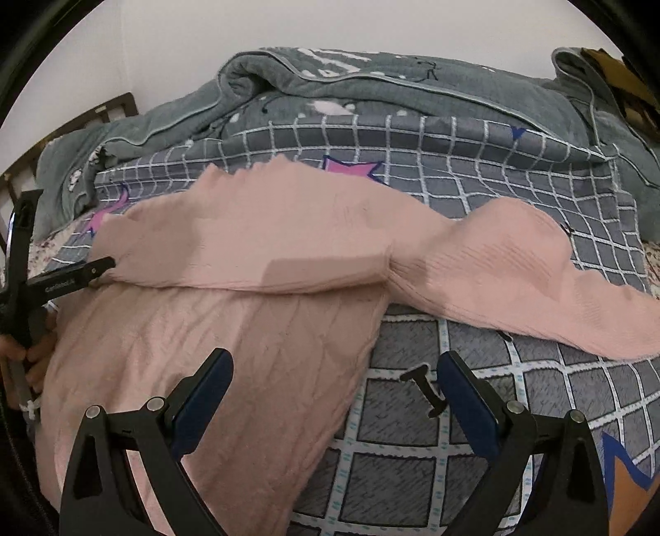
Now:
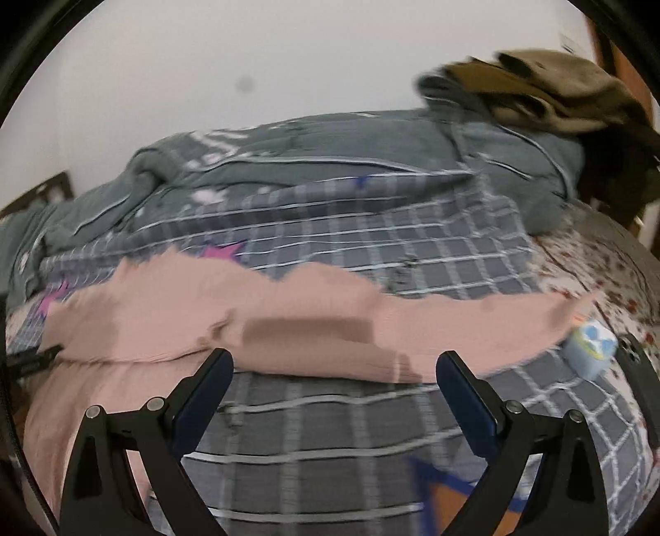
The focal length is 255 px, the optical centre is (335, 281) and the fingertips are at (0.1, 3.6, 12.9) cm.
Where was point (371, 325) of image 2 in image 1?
[560, 285]
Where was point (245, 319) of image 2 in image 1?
[416, 251]
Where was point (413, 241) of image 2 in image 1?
[563, 209]
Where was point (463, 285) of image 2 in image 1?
[605, 268]
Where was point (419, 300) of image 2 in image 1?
[583, 271]
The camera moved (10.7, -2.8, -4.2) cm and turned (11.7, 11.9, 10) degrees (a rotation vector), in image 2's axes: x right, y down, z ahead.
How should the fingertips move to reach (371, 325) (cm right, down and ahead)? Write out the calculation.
Match in image 1: (560, 285)
Lens distortion: too large to triangulate
Depth ≈ 20.0 cm
Right of the camera = (x - centre x) × depth / focal length = (371 - 335) × 20.0 / 255 = 2.8 cm
Down from the camera = (y - centre y) × depth / focal length = (325 - 281) × 20.0 / 255 = 3.5 cm
From the fingertips = (right, down, depth) - fingertips = (2.8, 3.5, 20.0) - (0.1, 3.6, 12.9) = (2.7, -0.1, 7.1) cm
Between the fingers? no
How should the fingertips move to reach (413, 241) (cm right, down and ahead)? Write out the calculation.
Match in image 1: (563, 209)
Lens distortion: too large to triangulate
Depth ≈ 31.1 cm
Right of the camera ≈ 9.9 cm
Down from the camera ≈ -5.0 cm
From the fingertips = (right, down, depth) - fingertips = (9.9, -5.0, 31.1) - (0.1, 3.6, 12.9) = (9.8, -8.6, 18.2) cm
Between the fingers? no
